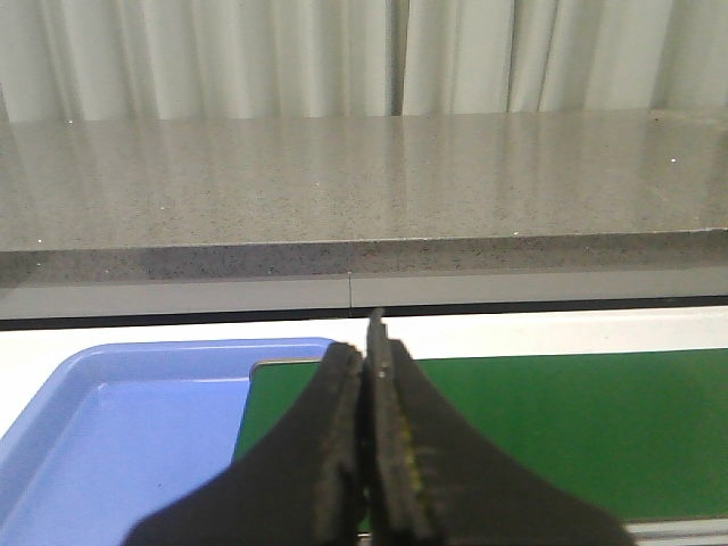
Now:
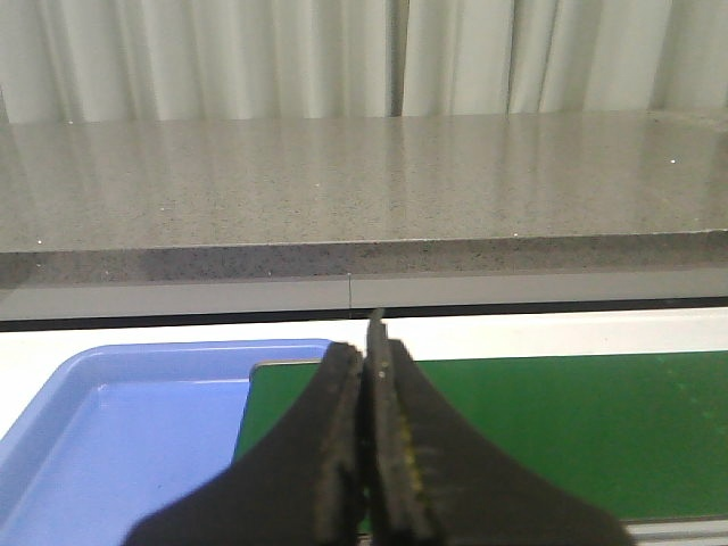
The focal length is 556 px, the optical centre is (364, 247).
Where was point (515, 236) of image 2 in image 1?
[516, 234]
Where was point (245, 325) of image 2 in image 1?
[245, 324]
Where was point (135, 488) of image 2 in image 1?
[135, 487]
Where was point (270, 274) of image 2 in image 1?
[270, 273]
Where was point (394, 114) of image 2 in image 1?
[394, 113]
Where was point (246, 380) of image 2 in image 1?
[245, 379]
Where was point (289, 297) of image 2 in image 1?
[289, 296]
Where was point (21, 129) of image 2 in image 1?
[20, 128]
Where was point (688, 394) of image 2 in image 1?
[689, 392]
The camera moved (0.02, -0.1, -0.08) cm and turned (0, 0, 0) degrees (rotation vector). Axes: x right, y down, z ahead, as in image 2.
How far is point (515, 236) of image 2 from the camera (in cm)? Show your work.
In image 1: (516, 234)
Lens distortion: small
With the camera's turn undone = (516, 234) rotated by (0, 0, 0) degrees = (516, 234)
Shift in y = 234 − 236 = -2 px, too small to triangulate
Depth by eye ≈ 59.7 cm
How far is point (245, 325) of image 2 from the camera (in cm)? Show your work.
In image 1: (245, 324)
Lens distortion: small
With the camera's turn undone = (245, 324) rotated by (0, 0, 0) degrees = (245, 324)
Shift in y = 324 − 325 = -1 px, too small to triangulate
Depth by eye ≈ 61.7 cm
